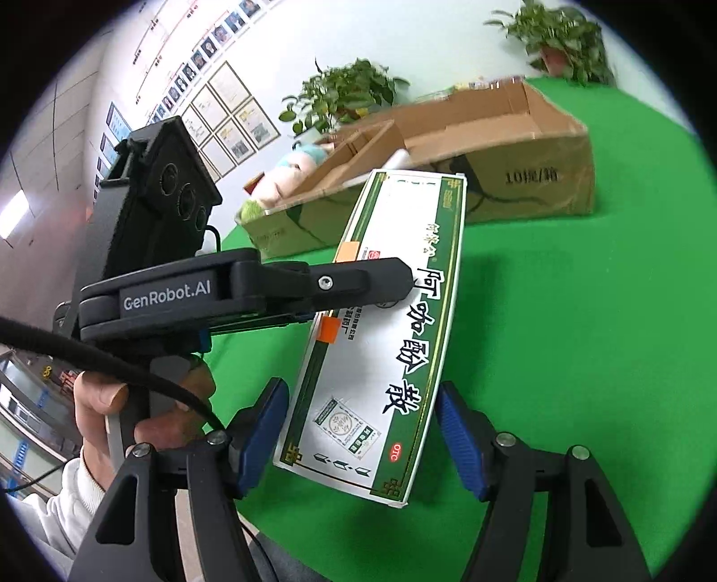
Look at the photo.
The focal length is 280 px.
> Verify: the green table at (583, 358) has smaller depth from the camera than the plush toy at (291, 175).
Yes.
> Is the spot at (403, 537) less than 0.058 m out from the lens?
No.
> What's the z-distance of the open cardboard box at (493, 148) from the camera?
The open cardboard box at (493, 148) sits about 16.4 cm away.
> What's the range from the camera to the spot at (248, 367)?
Looks like 25.1 cm.
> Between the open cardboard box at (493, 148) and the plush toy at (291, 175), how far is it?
My estimate is 27.1 cm.
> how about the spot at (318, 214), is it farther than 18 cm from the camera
Yes.
